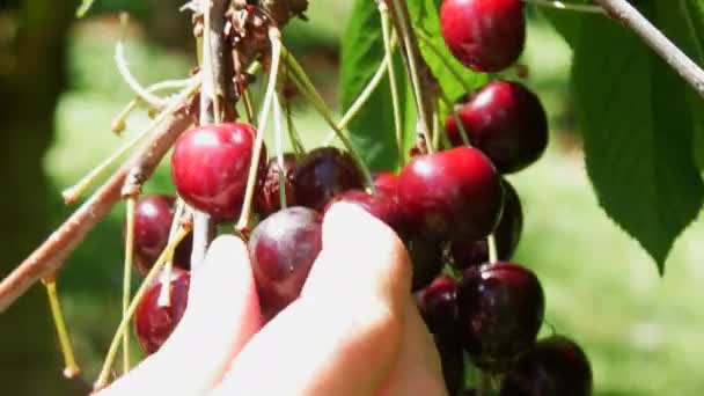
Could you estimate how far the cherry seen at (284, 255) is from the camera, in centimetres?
The cherry seen at (284, 255) sits about 40.9cm away.

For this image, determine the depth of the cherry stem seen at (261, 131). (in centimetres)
Maybe 43.1cm.

